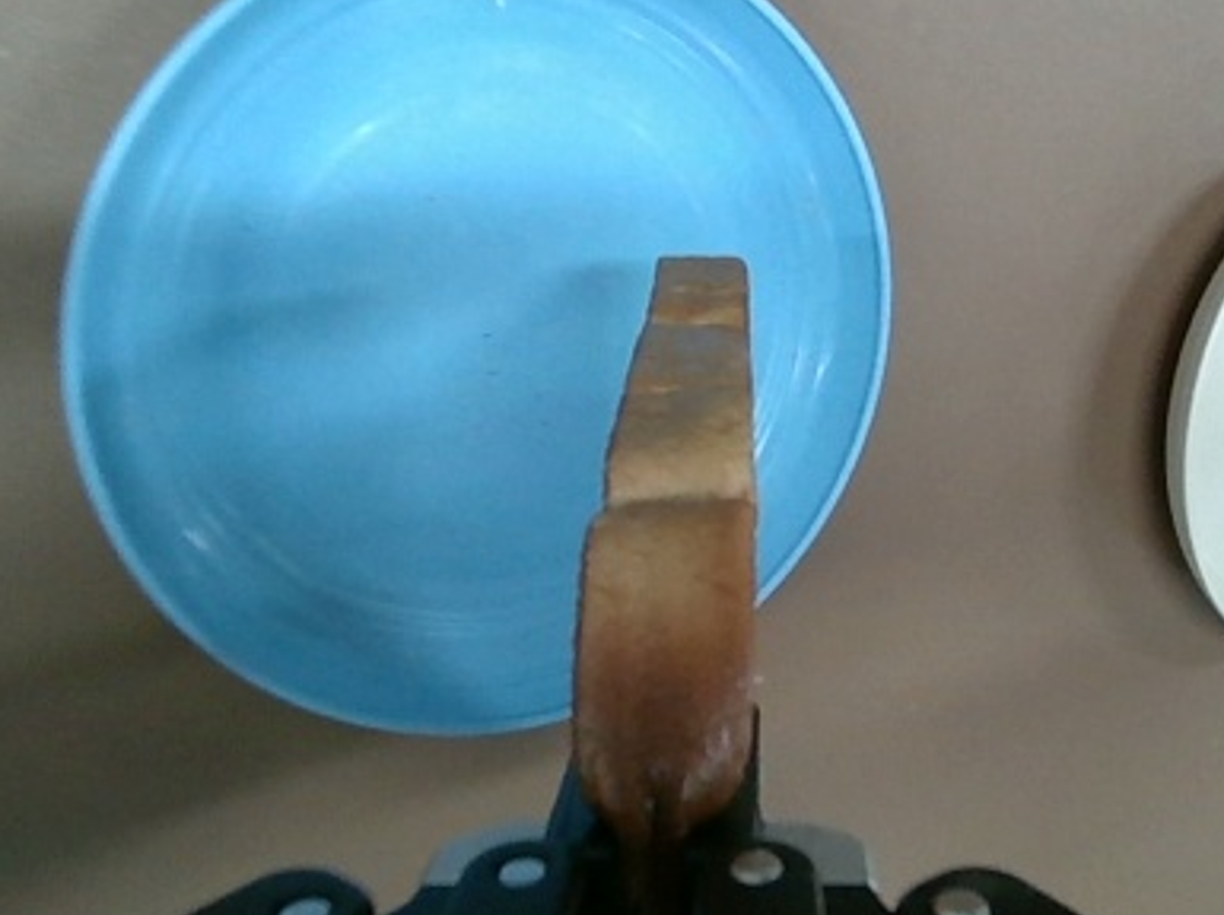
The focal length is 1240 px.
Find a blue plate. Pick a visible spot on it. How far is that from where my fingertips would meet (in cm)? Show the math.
Where the fingertips would meet: pixel (667, 774), depth ≈ 16.4 cm
Blue plate: pixel (386, 208), depth ≈ 28.7 cm
Forward = object depth - fingertip depth = 28.7 - 16.4 = 12.3 cm
Right of the fingertips ≈ -7.3 cm
Down from the fingertips ≈ -8.6 cm
Total distance = √(forward² + right² + down²) = √(12.3² + (-7.3)² + (-8.6)²) = 16.7 cm
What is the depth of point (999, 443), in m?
0.404
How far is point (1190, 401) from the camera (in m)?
0.418
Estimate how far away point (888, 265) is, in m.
0.340
